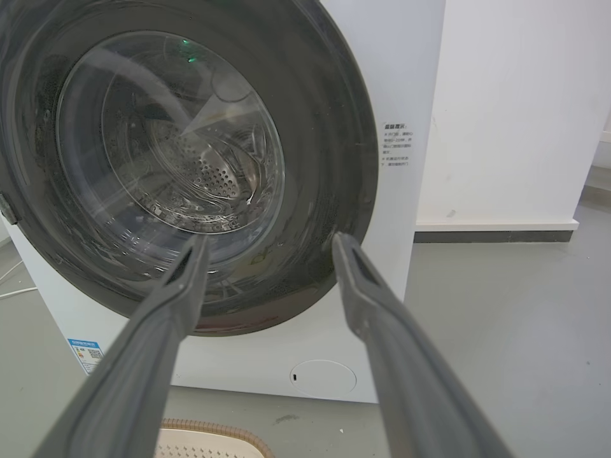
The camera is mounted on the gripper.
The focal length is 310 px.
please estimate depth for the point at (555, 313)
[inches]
I'd estimate 31.1 inches.
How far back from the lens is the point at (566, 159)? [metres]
0.929 metres, roughly.
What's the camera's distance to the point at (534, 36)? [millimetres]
It's roughly 786 millimetres from the lens.
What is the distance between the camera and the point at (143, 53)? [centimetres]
Somewhere near 33.1 centimetres.
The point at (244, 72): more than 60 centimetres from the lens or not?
no
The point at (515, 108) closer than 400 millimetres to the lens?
no
